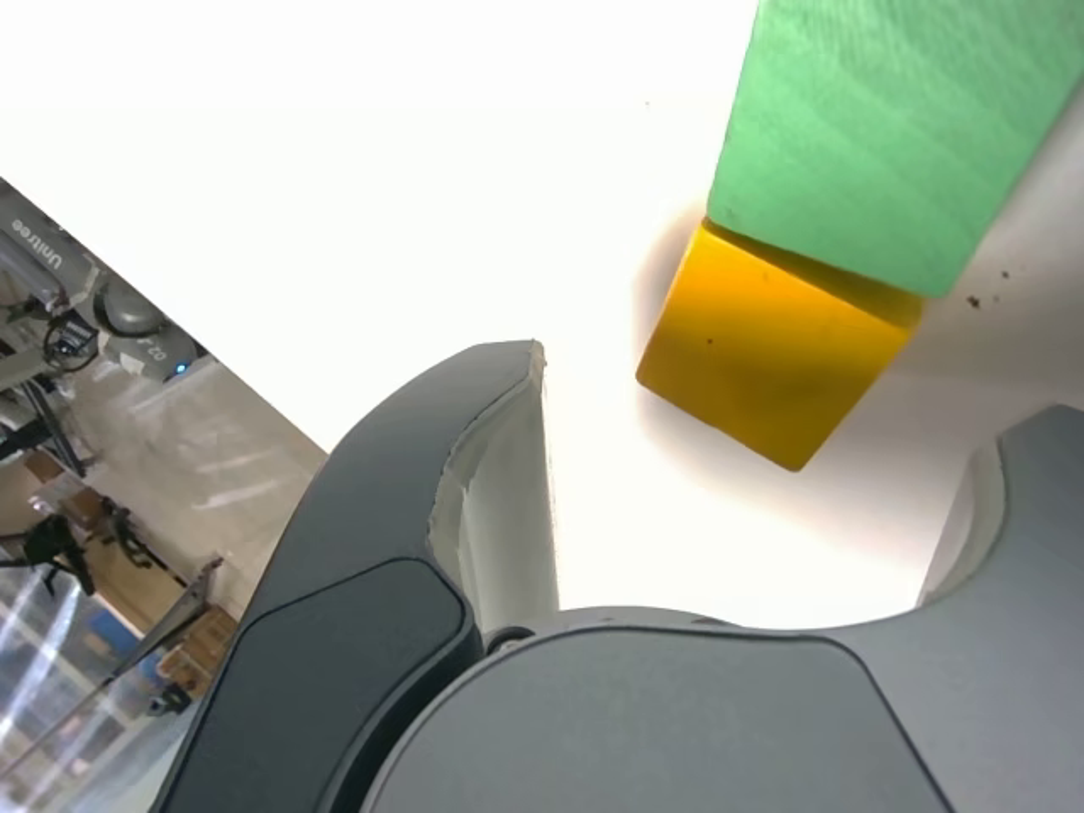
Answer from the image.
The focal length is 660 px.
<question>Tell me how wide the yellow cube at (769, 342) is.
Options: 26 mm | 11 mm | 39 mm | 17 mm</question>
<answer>39 mm</answer>
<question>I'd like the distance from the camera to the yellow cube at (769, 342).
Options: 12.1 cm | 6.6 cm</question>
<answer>12.1 cm</answer>
